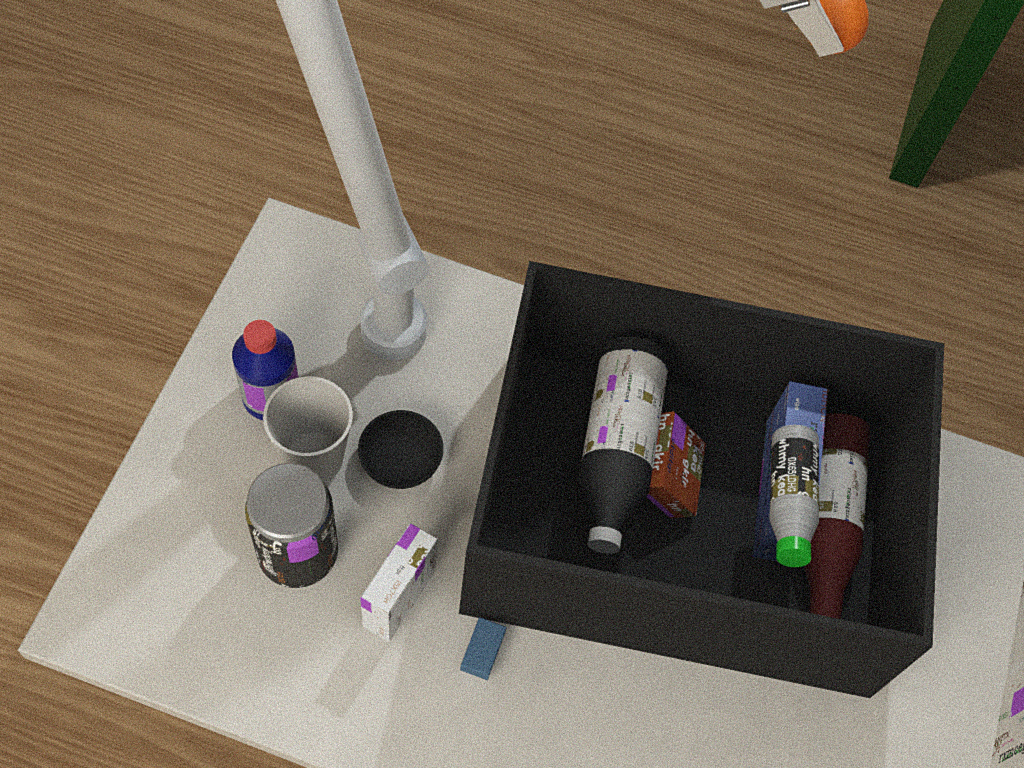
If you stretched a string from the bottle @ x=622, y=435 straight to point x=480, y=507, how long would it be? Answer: 0.18 m
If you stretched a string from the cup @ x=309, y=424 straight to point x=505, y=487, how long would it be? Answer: 0.21 m
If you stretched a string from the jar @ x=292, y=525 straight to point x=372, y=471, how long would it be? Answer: 0.17 m
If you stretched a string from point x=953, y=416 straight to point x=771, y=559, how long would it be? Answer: 1.04 m
